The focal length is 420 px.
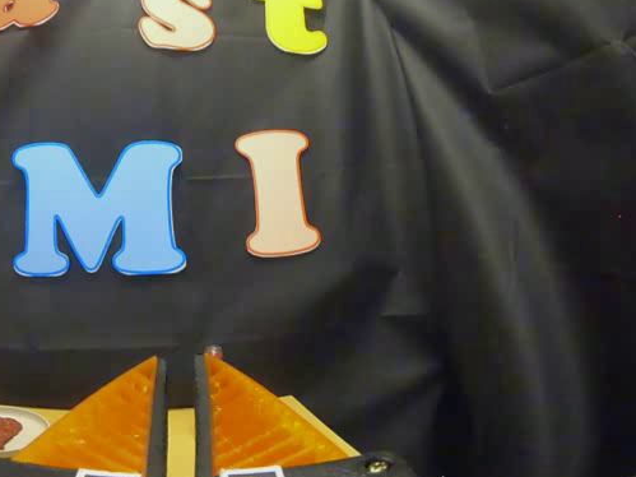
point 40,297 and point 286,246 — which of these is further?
point 286,246

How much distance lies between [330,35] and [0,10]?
855 mm

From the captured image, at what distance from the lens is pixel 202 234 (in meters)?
0.809

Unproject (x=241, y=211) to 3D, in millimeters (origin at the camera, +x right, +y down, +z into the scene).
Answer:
(-159, -64, 844)

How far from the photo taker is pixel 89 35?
70.4cm

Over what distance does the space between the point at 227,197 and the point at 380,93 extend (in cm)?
47.8

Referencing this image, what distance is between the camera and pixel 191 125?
0.801 metres

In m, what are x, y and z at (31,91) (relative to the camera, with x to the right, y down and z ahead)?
(-0.582, -0.350, 0.650)

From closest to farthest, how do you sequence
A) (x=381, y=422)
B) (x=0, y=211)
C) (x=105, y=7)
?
(x=0, y=211)
(x=105, y=7)
(x=381, y=422)

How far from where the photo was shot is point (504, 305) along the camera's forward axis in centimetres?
76.6

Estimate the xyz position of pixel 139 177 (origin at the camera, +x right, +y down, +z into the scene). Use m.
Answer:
(-0.351, -0.135, 0.751)

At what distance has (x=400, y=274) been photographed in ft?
3.206

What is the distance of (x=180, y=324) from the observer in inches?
31.27

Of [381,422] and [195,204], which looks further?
[381,422]

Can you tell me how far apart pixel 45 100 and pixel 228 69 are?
42.0cm

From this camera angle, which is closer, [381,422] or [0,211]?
[0,211]

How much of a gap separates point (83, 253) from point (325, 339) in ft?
1.887

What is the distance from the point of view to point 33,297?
66.2 cm

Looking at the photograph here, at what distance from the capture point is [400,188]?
3.165ft

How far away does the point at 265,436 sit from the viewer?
0.318ft

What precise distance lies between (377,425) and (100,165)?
969mm

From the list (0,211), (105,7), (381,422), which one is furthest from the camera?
(381,422)

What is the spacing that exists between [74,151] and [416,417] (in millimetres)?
1073
